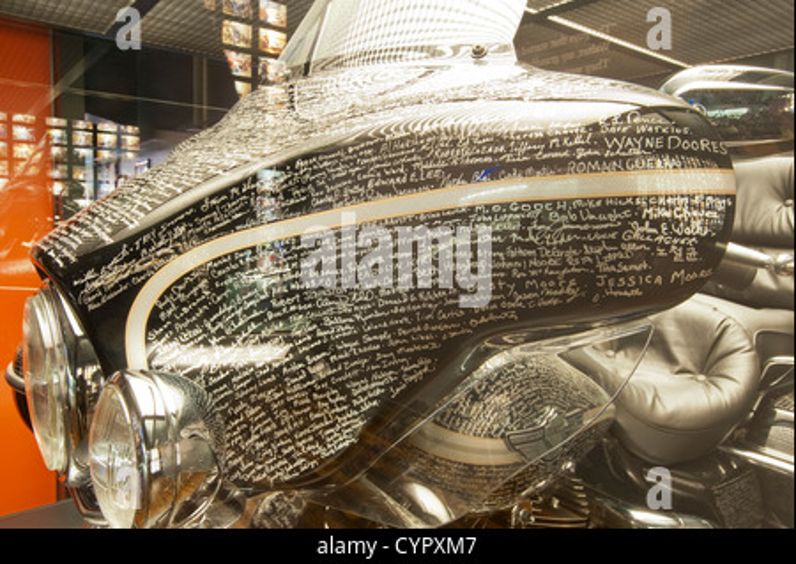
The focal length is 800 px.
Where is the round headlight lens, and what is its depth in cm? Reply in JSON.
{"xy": [45, 379], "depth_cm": 79.8}
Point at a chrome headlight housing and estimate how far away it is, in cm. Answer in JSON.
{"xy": [59, 384], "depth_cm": 77.6}
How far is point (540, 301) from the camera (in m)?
0.621
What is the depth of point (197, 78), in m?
0.927
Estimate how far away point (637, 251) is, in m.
0.601
